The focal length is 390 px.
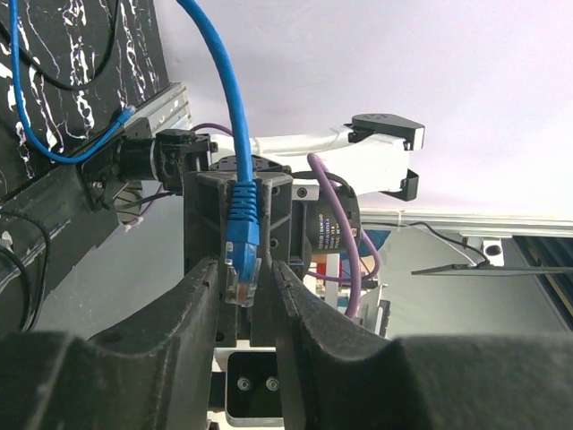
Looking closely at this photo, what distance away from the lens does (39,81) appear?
1.276 ft

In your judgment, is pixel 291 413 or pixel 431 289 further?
pixel 431 289

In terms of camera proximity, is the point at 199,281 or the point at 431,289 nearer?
the point at 199,281

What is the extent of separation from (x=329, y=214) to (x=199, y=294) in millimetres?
215

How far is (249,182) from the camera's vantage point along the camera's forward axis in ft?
0.463

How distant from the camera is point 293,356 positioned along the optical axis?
0.080m

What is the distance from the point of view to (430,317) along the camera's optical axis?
3.240m

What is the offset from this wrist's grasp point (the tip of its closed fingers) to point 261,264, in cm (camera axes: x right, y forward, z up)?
(0.6, 2.7, -0.3)

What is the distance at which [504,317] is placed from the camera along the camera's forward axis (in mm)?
3291

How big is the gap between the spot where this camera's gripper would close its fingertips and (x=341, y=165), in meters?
0.293

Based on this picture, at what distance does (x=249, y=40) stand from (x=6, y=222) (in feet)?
1.740

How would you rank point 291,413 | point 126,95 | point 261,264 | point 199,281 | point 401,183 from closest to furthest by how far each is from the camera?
1. point 291,413
2. point 199,281
3. point 261,264
4. point 401,183
5. point 126,95

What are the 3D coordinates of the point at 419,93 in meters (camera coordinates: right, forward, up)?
(0.240, 0.730, 0.221)

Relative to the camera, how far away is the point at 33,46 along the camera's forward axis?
1.245ft

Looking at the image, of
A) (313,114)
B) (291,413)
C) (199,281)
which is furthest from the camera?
(313,114)

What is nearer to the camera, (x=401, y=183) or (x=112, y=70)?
(x=401, y=183)

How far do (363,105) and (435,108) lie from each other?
0.129 meters

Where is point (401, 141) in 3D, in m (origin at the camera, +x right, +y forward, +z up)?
(0.131, 0.461, 0.084)

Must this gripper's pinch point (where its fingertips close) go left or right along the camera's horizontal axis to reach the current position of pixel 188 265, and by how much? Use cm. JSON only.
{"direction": "left", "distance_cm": 4.0}

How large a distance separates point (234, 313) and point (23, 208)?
298 mm

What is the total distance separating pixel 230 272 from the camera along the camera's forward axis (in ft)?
0.441

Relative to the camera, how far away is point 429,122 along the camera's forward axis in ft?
2.483

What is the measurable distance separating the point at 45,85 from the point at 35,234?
0.533 feet

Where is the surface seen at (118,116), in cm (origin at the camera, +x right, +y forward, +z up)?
(-24.5, 54.4, 14.3)

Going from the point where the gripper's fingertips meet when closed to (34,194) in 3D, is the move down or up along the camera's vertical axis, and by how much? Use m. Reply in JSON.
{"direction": "up", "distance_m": 0.041}

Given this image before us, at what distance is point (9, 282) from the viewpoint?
1.157 ft

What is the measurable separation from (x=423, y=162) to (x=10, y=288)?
0.728 m
